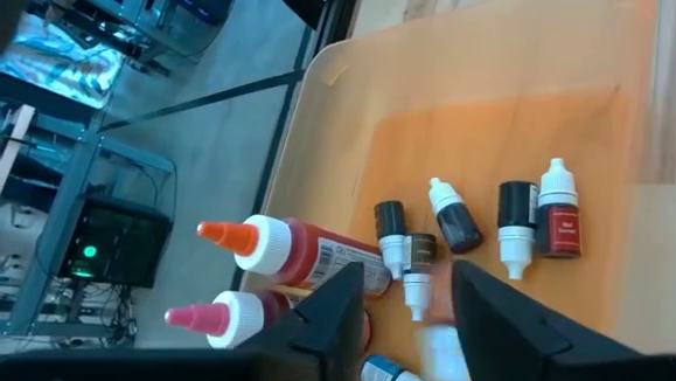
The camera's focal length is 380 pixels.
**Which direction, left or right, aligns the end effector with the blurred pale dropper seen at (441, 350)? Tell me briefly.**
From what I can see, right.

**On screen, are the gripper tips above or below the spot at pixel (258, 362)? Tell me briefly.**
In the photo, the gripper tips are above the spot at pixel (258, 362).

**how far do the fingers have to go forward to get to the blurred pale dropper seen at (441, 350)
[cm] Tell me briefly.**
It's 7.0 cm.

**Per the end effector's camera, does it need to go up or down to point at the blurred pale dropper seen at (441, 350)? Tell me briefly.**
Needs to go down.

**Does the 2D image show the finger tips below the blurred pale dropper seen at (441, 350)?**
No.

